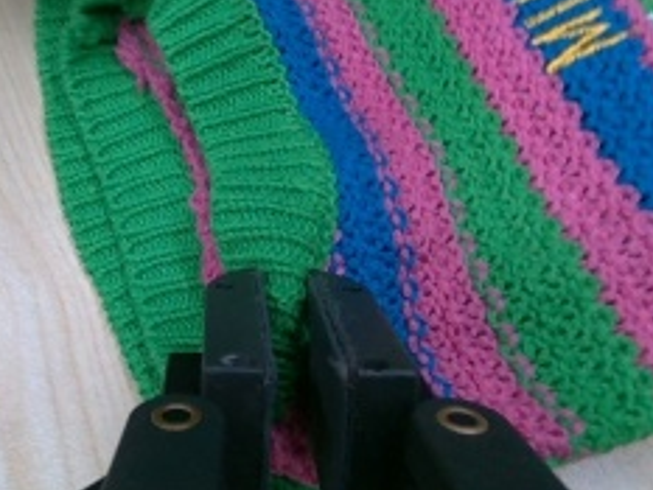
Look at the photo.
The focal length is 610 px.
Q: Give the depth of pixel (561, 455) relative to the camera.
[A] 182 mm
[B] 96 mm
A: B
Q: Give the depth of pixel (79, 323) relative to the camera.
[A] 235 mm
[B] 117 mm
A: B
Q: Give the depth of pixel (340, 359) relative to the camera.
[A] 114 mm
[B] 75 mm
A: B
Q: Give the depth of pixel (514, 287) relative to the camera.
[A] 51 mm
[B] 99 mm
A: B
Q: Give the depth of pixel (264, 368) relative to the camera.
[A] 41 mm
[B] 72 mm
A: B
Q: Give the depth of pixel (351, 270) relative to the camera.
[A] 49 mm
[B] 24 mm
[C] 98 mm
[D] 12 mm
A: C
